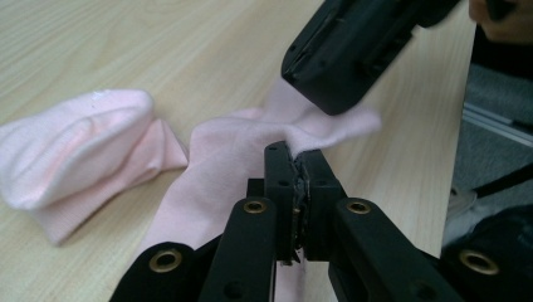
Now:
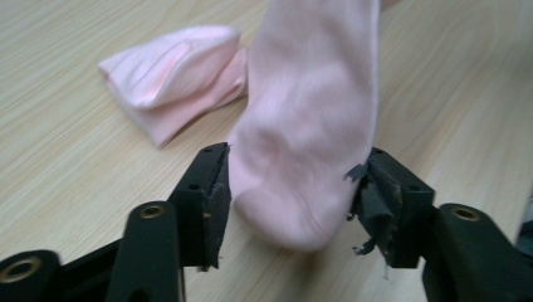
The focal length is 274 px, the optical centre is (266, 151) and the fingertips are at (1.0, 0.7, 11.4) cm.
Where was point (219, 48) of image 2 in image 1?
[125, 128]
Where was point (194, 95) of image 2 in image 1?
[98, 183]
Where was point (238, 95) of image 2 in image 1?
[156, 173]
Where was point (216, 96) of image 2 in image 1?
[128, 179]
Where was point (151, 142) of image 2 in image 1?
[47, 239]
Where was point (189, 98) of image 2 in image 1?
[91, 188]
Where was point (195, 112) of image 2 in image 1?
[102, 199]
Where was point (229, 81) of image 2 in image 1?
[142, 162]
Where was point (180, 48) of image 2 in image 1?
[77, 130]
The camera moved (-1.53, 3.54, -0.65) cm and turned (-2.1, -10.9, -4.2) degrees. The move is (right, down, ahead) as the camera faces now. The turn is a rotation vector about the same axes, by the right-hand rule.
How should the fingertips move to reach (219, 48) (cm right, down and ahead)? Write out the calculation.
In image 1: (125, 128)
Lens distortion: small
Without the rotation = (125, 128) rotated by (2.1, 10.9, 4.2) degrees = (187, 112)
Shift in y = 112 - 48 = 64 px
Pixels from centre = 112 - 151 = -39 px
Depth = (focal length * move down - pixels from centre * move ahead) / shift = (274 * 3.54 - (-39) * (-0.65)) / 64 = (969.96 - 25.35) / 64 = 944.61 / 64 = 14.8 cm
Right of the camera = (x - centre x) * depth / focal length = (219 - 266) * 14.8 / 274 = -2.5 cm
Down from the camera = (y - centre y) * depth / focal length = (48 - 151) * 14.8 / 274 = -5.6 cm
Offset = (right, down, depth) - fingertips = (-2.5, -5.6, 14.8) - (1.0, 0.7, 11.4) = (-3.5, -6.3, 3.4) cm
Between the fingers? no
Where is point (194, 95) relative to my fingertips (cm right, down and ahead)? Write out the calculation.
In image 1: (98, 183)
Lens distortion: small
Without the rotation = (98, 183) rotated by (2.1, 10.9, 4.2) degrees = (162, 161)
Shift in y = 161 - 95 = 66 px
Pixels from centre = 161 - 151 = 10 px
Depth = (focal length * move down - pixels from centre * move ahead) / shift = (274 * 3.54 - 10 * (-0.65)) / 66 = (969.96 - (-6.5)) / 66 = 976.46 / 66 = 14.8 cm
Right of the camera = (x - centre x) * depth / focal length = (194 - 266) * 14.8 / 274 = -3.9 cm
Down from the camera = (y - centre y) * depth / focal length = (95 - 151) * 14.8 / 274 = -3.0 cm
Offset = (right, down, depth) - fingertips = (-3.9, -3.0, 14.8) - (1.0, 0.7, 11.4) = (-4.9, -3.7, 3.4) cm
Between the fingers? no
